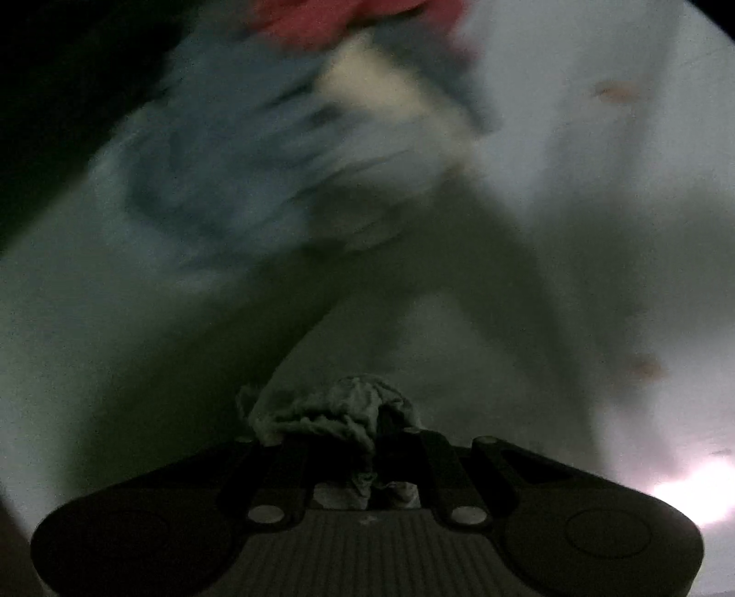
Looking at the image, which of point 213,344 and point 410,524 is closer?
point 410,524

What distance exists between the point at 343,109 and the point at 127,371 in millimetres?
236

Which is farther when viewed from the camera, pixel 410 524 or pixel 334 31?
pixel 334 31

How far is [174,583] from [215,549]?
0.036 feet

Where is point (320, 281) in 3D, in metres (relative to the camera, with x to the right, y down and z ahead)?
(-0.038, -0.034, 0.277)

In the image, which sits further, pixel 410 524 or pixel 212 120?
pixel 212 120

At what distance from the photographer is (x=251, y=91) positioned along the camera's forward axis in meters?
0.171

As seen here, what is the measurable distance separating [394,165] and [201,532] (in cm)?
29.2

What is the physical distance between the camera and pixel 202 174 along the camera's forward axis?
0.198m

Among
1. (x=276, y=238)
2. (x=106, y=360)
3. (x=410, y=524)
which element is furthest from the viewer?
(x=276, y=238)

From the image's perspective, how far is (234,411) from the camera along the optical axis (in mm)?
208

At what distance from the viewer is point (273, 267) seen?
0.831 feet

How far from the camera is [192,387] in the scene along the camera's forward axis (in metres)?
0.195

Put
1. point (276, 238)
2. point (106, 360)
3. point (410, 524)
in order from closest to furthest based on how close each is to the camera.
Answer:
point (410, 524), point (106, 360), point (276, 238)

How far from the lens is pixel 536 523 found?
0.170ft

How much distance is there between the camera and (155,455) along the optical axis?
168 millimetres

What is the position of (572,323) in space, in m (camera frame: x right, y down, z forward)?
(0.350, 0.000, 0.511)

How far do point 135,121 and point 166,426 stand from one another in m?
0.228

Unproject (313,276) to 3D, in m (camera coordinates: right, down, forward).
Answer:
(-0.043, -0.038, 0.276)

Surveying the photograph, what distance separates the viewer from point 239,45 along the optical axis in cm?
16.5

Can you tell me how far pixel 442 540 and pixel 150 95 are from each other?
329mm

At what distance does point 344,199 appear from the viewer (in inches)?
10.39

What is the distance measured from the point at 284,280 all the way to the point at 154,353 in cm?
11.3
